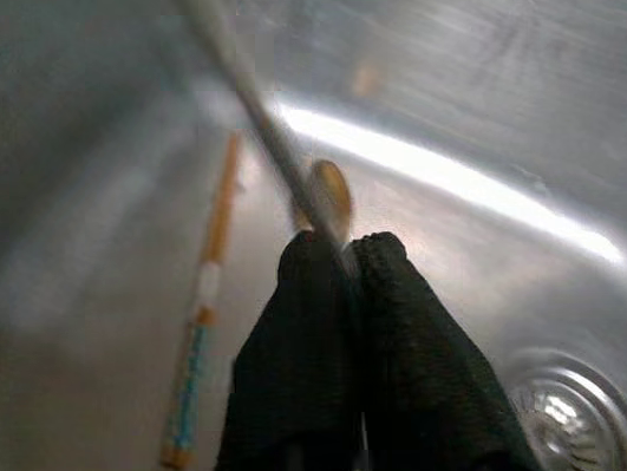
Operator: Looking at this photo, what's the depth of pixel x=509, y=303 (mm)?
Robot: about 324 millimeters
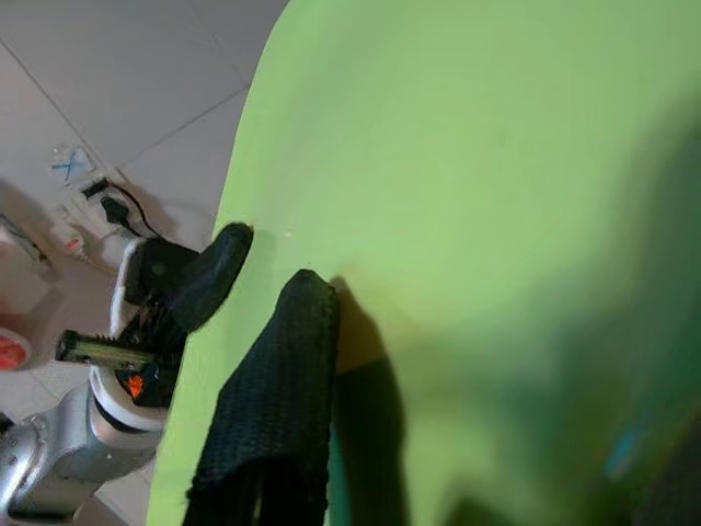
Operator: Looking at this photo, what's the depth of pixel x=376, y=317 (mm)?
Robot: about 92 millimeters
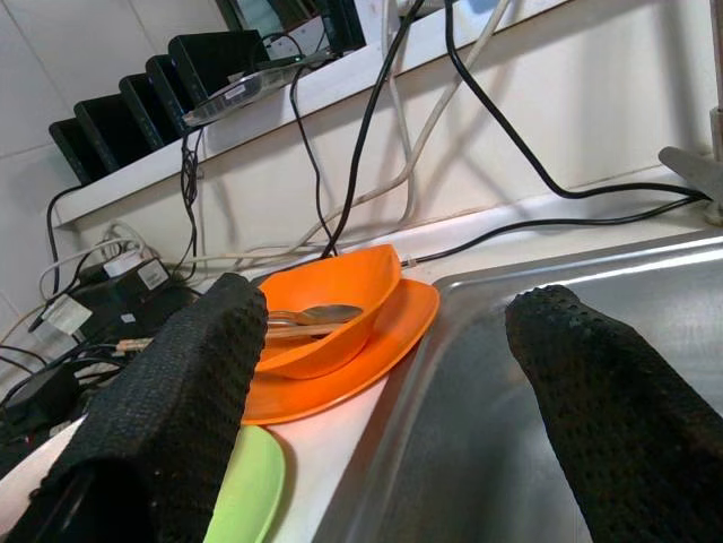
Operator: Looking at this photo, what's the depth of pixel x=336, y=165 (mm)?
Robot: about 529 millimeters
